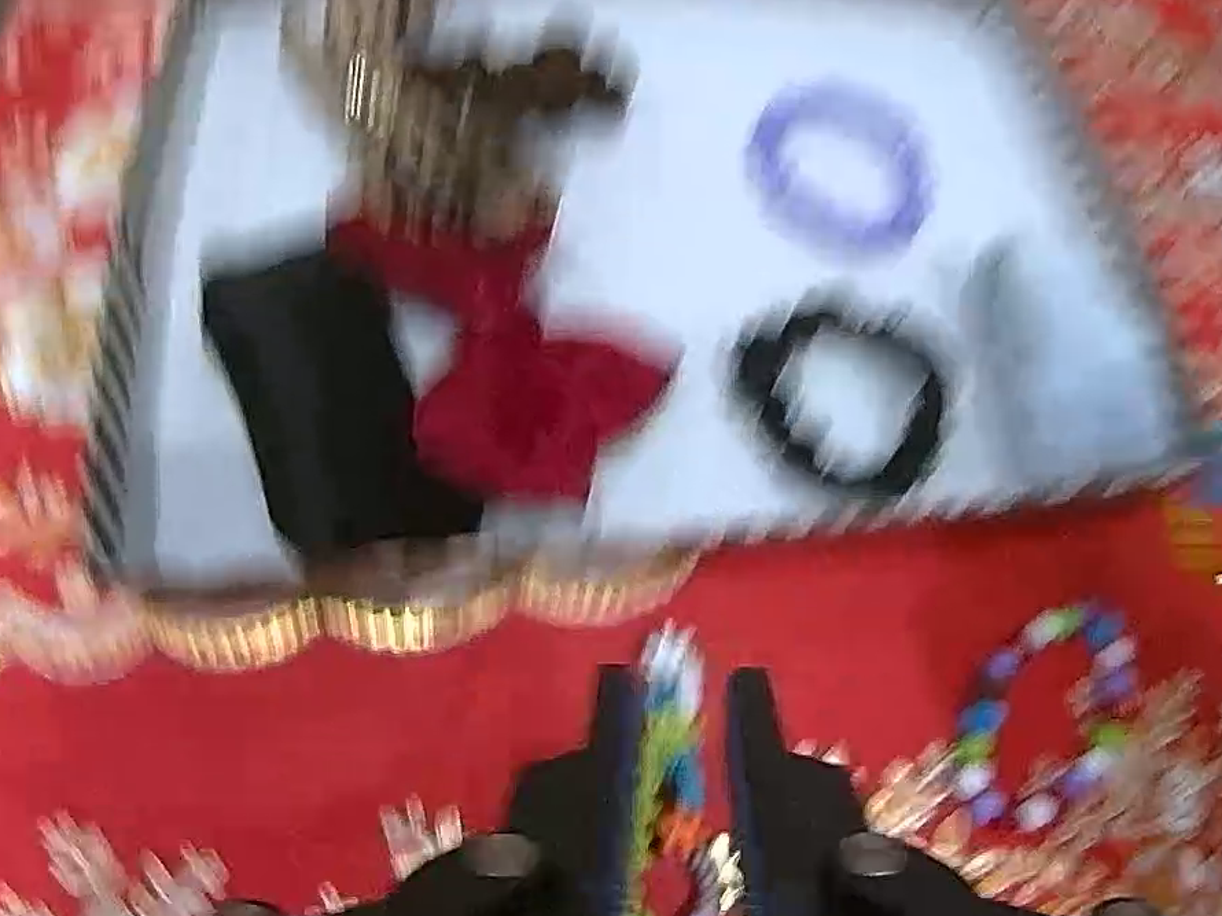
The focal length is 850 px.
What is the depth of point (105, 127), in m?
0.238
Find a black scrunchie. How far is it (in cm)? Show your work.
Location: (757, 367)
Opposite edges: (735, 377), (944, 420)
Apparent span = √((944 - 735)² + (420 - 377)²) = 213 px
Actual span ≈ 6.2 cm
Distance = focal length × actual span / apparent span = 850 × 6.2 / 213 = 24.7 cm
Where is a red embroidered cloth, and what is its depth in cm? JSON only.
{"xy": [94, 764], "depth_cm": 18.3}
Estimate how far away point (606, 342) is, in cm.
22.9
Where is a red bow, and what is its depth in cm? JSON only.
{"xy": [521, 418], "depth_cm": 20.2}
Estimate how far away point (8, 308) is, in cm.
20.9
